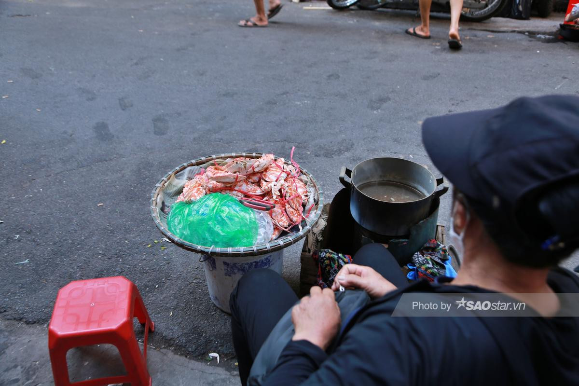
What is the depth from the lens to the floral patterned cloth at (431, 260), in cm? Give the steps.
Edges: (406, 266), (451, 266)
True size across the view ~ 23.6 cm
Size in the image = 451 - 406 = 45 px
Focal length ~ 410 px
Depth = focal length * true size / size in the image = 410 * 23.6 / 45 = 215.0 cm
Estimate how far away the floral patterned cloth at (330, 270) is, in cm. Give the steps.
Edges: (313, 258), (352, 258)
True size across the view ~ 20.6 cm
Size in the image = 352 - 313 = 39 px
Depth = focal length * true size / size in the image = 410 * 20.6 / 39 = 216.6 cm
